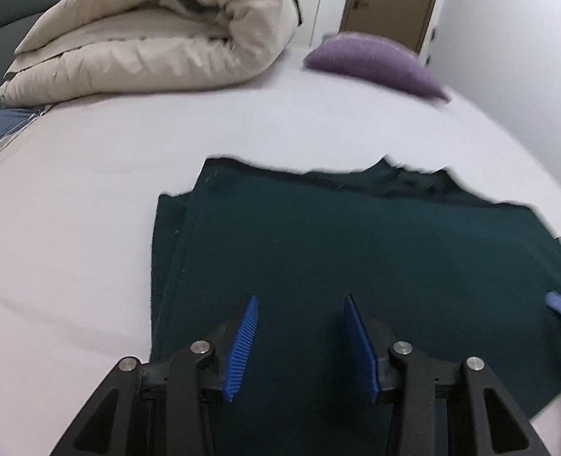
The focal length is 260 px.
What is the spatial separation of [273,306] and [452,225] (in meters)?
0.202

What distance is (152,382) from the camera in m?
0.065

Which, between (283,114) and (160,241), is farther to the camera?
(283,114)

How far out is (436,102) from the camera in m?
0.628

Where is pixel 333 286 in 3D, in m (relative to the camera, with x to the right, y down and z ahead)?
(0.034, 0.038, 0.160)

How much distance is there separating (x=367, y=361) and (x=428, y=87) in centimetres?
76.6

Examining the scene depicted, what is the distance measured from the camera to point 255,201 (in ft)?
0.677

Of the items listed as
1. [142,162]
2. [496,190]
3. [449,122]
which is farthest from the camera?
[449,122]

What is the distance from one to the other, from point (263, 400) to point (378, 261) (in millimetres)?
124

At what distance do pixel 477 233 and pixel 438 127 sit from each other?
35.9cm

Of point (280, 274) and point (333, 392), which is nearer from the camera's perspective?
point (333, 392)

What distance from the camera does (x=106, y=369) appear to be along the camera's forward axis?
0.379ft

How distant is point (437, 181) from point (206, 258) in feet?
0.918

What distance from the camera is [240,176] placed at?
0.212 m

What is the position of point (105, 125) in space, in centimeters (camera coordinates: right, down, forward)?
(-29.7, -17.2, 32.8)

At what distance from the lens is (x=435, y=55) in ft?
6.309

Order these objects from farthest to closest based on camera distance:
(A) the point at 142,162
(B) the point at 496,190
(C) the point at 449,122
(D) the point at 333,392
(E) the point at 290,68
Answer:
(E) the point at 290,68, (C) the point at 449,122, (B) the point at 496,190, (A) the point at 142,162, (D) the point at 333,392

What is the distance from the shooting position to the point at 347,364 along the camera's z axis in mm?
125

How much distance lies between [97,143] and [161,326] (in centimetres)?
31.3

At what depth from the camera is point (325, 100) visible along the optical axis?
0.441 metres

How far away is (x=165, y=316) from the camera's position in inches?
5.20

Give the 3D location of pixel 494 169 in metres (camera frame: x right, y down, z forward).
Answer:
(0.429, -0.121, 0.370)

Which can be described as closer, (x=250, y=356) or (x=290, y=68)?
(x=250, y=356)
